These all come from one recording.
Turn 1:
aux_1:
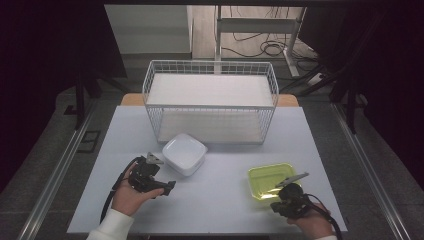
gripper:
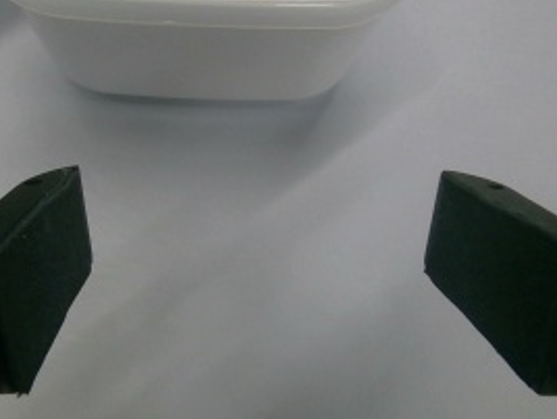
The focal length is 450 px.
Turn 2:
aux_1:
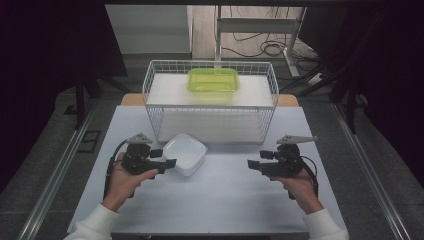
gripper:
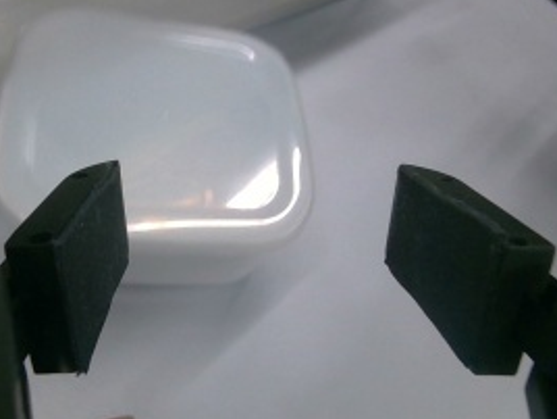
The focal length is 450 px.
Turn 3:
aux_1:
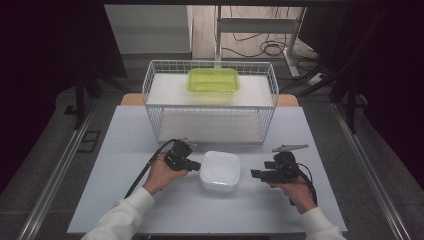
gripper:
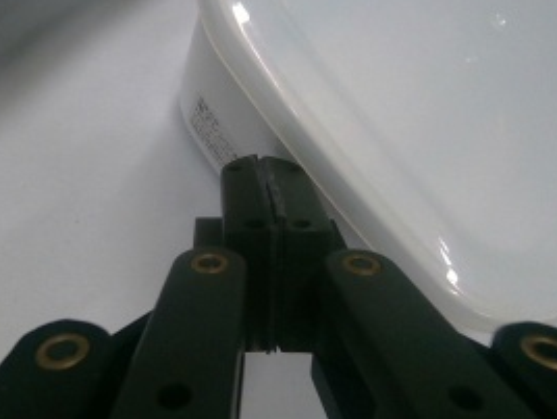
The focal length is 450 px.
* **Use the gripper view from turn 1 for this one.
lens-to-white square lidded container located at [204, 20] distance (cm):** 11.6
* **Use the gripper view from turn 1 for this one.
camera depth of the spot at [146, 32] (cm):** 12.5
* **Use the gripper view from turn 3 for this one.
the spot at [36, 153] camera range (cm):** 12.8
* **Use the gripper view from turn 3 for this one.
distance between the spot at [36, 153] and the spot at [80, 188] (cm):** 1.7
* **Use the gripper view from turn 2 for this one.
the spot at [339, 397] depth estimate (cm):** 21.8
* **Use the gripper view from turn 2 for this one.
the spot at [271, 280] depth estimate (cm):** 23.4
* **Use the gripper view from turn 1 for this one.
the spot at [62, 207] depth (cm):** 8.9
